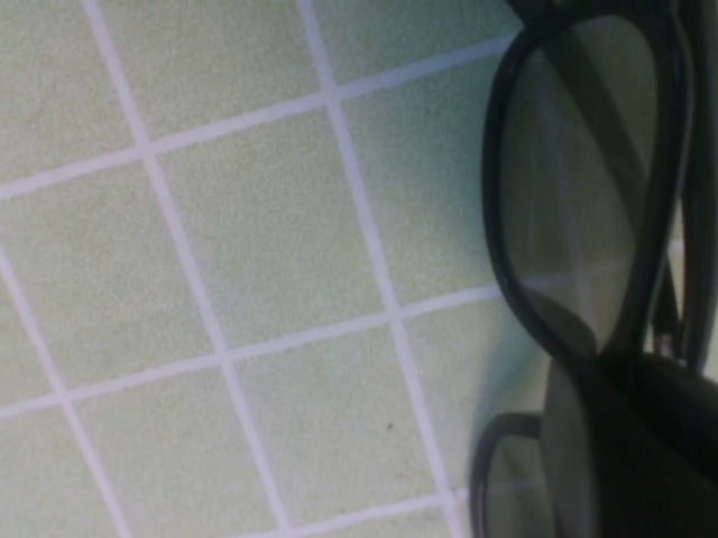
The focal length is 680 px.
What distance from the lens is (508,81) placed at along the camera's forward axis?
13.7 centimetres

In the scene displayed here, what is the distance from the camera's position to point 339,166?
0.480ft

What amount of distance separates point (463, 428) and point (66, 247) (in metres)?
0.102

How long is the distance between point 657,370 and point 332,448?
0.279ft

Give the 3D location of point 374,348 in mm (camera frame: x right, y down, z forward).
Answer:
(4, 15, 159)

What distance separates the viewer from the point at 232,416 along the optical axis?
6.59 inches

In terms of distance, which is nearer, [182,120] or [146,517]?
[182,120]

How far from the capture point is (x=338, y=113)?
0.143 meters

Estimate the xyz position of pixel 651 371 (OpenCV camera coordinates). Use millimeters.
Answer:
(46, 14, 108)

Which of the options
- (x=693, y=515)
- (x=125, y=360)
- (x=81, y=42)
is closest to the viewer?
(x=693, y=515)

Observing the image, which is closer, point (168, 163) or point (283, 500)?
point (168, 163)

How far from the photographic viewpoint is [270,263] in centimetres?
15.4

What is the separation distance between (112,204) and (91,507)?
3.21 inches

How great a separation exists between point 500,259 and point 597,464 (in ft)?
0.229

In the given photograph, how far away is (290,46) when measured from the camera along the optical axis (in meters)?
0.139

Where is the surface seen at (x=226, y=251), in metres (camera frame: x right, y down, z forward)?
(-0.029, -0.007, 0.154)

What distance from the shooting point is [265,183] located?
148mm

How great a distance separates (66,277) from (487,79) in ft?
0.339

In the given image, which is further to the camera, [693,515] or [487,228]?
[487,228]

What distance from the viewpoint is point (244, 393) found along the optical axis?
165 mm

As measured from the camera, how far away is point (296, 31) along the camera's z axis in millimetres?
138

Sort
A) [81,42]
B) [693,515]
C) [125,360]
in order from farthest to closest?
[125,360], [81,42], [693,515]

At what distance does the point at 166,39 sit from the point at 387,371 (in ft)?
0.285
